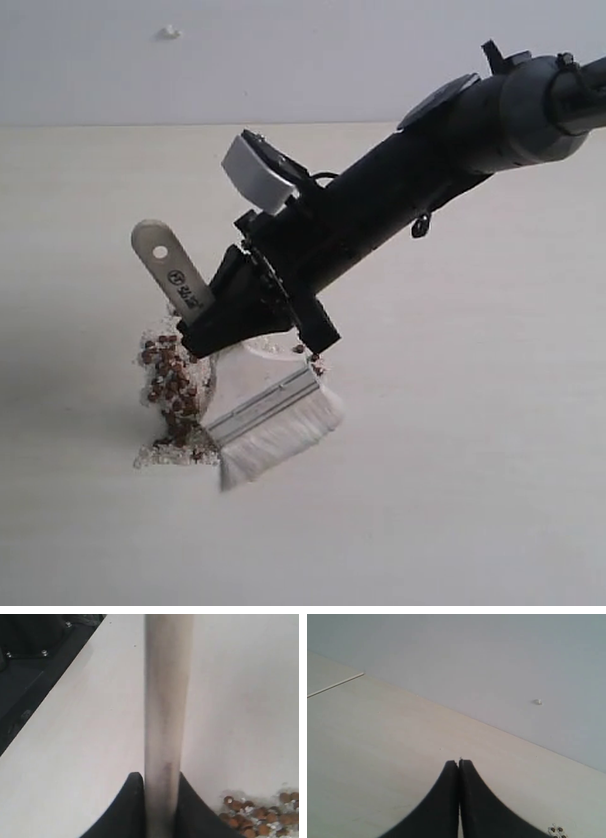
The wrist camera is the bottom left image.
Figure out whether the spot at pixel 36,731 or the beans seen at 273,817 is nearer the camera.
the beans seen at 273,817
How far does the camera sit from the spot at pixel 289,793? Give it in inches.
~8.2 in
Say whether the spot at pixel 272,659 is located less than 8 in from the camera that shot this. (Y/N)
N
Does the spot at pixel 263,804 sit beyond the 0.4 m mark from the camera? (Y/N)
N
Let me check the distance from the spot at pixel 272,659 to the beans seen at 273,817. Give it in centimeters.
~18.3 cm
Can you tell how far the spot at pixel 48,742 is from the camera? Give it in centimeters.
~31.2 cm
